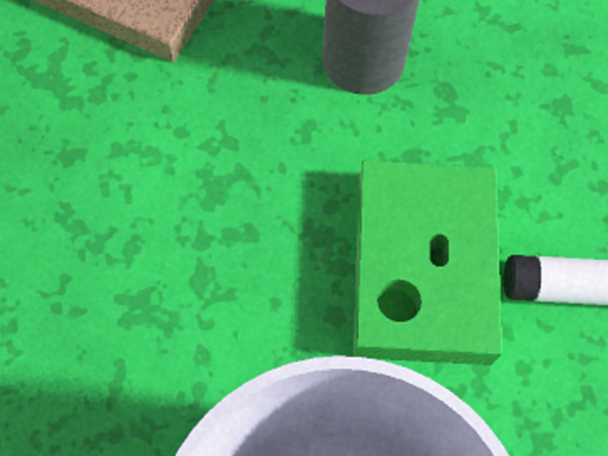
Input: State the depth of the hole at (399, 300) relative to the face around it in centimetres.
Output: 1.3
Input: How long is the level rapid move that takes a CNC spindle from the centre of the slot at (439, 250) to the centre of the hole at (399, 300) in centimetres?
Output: 2.5
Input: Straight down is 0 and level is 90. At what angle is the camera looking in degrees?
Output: 22
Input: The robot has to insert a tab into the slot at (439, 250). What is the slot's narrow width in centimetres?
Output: 0.7
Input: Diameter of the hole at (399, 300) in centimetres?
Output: 1.6
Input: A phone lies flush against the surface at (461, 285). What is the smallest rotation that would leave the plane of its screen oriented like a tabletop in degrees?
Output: 0
